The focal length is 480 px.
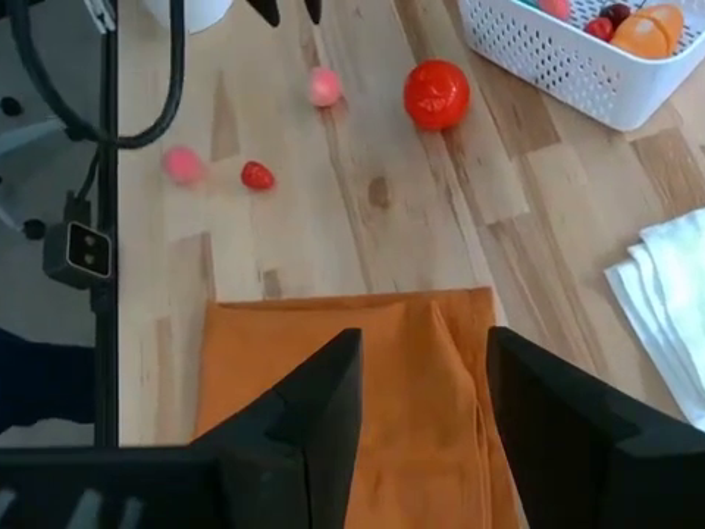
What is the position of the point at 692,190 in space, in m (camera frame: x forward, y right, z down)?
(0.326, 0.247, -0.054)

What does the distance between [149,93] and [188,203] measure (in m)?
0.161

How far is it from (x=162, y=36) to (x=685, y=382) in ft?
1.991

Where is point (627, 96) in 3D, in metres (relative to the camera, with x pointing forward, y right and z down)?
(0.315, 0.191, -0.117)

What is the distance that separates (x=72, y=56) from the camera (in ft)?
6.750

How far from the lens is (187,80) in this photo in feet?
1.701

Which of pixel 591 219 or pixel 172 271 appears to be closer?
pixel 591 219

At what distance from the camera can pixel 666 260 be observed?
30.2cm

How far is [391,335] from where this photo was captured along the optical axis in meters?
0.341

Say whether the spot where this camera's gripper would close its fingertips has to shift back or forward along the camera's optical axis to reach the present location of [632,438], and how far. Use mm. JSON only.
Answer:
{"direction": "back", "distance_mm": 52}

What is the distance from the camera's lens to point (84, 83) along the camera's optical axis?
1965 millimetres

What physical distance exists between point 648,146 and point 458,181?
146 millimetres

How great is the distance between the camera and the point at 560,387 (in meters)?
0.072

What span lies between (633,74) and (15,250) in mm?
1961

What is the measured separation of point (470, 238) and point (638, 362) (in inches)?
5.62

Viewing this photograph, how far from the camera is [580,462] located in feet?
0.207

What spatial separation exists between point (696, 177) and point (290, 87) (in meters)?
0.361

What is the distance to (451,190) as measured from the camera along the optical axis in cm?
38.3

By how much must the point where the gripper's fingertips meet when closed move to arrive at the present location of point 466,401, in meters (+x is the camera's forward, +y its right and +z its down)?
(0.199, 0.056, 0.071)

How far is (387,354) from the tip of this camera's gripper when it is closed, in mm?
236

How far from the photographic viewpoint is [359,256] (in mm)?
385

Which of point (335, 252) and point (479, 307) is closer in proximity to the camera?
point (479, 307)

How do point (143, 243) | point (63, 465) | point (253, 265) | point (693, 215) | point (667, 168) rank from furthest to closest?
1. point (143, 243)
2. point (253, 265)
3. point (667, 168)
4. point (693, 215)
5. point (63, 465)

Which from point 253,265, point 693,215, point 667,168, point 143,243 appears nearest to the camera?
point 693,215

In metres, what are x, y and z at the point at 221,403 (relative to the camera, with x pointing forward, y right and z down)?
(0.361, -0.097, 0.103)

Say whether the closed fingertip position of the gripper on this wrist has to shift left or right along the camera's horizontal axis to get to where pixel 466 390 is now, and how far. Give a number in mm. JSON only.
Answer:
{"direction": "right", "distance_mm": 57}
